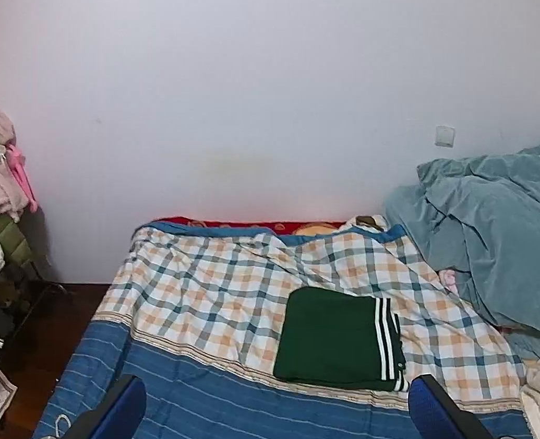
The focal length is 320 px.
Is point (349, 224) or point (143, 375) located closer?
point (143, 375)

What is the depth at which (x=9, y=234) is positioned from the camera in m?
1.153

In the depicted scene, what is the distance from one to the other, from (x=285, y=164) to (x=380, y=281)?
1.900ft

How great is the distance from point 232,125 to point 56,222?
1149 millimetres

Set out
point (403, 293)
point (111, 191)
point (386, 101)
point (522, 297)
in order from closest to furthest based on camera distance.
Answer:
point (522, 297)
point (403, 293)
point (386, 101)
point (111, 191)

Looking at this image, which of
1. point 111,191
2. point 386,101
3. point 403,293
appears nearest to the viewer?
point 403,293

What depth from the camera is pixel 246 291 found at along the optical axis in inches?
39.32

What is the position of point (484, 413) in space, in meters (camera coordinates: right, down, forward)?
(0.535, 0.446, 0.545)

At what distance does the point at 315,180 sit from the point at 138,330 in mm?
846

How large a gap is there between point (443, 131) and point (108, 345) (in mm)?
1356

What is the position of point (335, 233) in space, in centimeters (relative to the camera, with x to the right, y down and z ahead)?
(23.7, 4.8, 114.0)

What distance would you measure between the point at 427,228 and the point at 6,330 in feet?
6.387

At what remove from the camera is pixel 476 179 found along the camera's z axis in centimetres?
90.6

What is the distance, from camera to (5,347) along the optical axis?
1.242m

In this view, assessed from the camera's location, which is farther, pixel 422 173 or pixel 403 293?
pixel 422 173

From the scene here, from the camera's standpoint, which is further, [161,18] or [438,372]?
[161,18]

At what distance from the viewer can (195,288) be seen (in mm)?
1015

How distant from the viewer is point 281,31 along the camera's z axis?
3.277ft

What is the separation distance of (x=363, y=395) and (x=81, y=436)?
2.457 ft

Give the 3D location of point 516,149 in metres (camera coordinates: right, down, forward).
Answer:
(1.002, -0.349, 1.021)

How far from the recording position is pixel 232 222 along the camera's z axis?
137.8 centimetres

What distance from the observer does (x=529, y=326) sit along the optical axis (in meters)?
0.637

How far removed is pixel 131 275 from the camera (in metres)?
1.037
